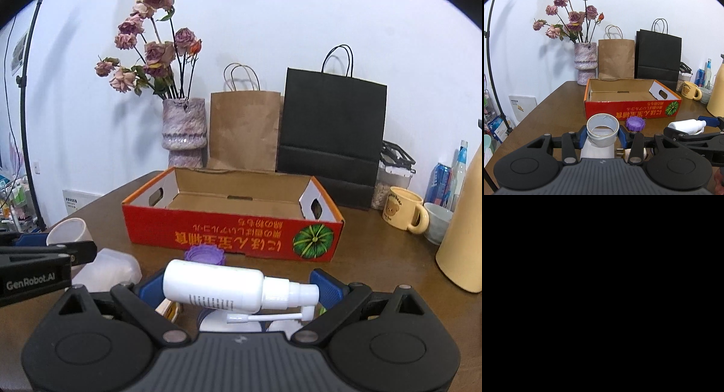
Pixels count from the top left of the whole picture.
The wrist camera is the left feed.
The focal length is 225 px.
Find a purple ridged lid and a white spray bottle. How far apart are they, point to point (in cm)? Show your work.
Purple ridged lid: pixel (205, 254), depth: about 29.8 cm
White spray bottle: pixel (217, 287), depth: about 11.4 cm
Offset across the image: about 3.8 cm
Depth offset = 29.8 - 11.4 = 18.4 cm
Total distance = sqrt(offset across the image^2 + depth offset^2) = sqrt(3.8^2 + 18.4^2) = 18.8 cm
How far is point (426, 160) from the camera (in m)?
0.51
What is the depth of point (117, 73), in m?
0.43
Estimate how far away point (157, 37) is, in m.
0.51
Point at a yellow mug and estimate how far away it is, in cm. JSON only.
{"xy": [404, 208], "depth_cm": 41.4}
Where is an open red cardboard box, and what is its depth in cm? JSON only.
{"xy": [211, 226], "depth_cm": 30.8}
